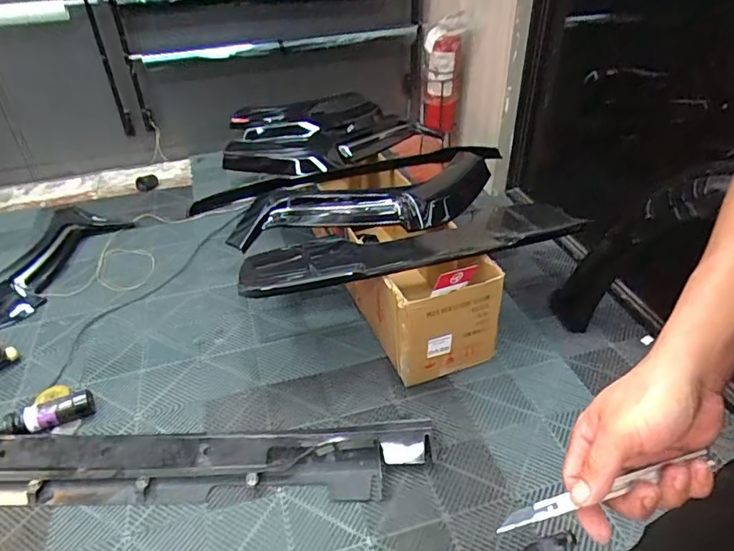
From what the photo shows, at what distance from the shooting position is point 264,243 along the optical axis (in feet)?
5.54

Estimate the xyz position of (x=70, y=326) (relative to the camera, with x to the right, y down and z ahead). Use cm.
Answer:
(-106.4, 18.3, 183.0)

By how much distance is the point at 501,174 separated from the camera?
2297 mm

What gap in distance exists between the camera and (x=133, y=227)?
2272mm

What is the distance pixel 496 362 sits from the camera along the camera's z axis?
1642 mm

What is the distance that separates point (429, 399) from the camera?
60.32 inches

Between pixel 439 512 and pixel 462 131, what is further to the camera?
pixel 462 131

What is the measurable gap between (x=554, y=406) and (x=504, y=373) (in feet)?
0.59

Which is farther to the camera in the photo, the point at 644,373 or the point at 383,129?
the point at 383,129

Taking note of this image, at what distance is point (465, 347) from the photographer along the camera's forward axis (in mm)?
1565

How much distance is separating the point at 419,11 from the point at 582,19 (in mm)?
773

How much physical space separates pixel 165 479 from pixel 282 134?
4.491 ft

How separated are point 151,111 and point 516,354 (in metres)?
2.12

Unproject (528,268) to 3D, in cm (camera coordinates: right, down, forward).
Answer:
(63.5, -2.7, 200.9)

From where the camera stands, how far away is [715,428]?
1.159 ft

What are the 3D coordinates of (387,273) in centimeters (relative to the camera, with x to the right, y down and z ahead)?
(5.8, -0.7, 146.1)

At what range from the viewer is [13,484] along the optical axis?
1.35 metres

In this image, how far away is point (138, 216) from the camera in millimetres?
2323

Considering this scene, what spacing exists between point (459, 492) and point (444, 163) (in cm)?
129.4

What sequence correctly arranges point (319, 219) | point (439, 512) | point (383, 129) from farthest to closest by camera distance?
point (383, 129) → point (319, 219) → point (439, 512)

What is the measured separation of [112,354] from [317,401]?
71.9cm

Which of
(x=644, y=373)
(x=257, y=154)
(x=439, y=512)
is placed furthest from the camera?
(x=257, y=154)

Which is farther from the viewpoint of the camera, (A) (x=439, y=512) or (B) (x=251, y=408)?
(B) (x=251, y=408)
